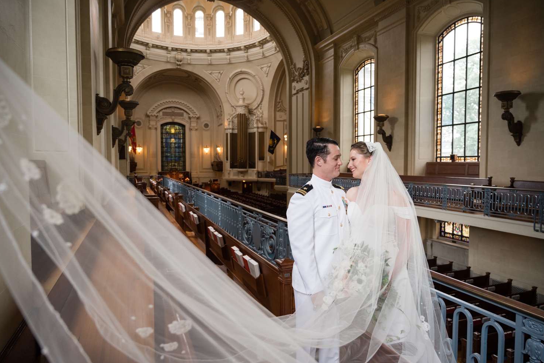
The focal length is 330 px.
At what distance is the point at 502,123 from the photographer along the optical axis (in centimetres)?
826

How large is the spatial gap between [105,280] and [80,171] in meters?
1.05

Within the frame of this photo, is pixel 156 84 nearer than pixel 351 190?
No

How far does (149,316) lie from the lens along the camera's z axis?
126 cm

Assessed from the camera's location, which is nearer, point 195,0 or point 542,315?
point 542,315

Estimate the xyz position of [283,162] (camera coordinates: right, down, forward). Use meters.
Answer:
(0.85, -1.36, 23.98)

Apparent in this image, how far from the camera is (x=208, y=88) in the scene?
26.3 m

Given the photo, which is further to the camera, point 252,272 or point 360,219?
point 252,272

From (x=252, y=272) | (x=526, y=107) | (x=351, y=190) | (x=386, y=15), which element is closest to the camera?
(x=351, y=190)

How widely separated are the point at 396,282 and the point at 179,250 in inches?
56.8

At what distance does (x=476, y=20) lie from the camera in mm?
9692

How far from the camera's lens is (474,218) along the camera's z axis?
754 cm

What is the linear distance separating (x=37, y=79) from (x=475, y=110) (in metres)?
10.9

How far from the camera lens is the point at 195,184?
87.6ft

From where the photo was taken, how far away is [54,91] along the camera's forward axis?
3.02m

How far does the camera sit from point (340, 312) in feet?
6.96

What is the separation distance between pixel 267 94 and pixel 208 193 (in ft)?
54.4

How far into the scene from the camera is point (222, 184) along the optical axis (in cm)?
2696

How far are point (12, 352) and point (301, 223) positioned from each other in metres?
1.56

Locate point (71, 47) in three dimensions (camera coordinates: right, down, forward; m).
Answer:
(-1.86, -1.25, 3.11)

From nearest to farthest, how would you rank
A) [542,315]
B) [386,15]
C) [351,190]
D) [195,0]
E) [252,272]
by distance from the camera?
[542,315]
[351,190]
[252,272]
[386,15]
[195,0]

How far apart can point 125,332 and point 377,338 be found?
1.60 metres

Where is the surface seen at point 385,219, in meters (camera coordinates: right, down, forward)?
(0.77, 0.26, 2.27)
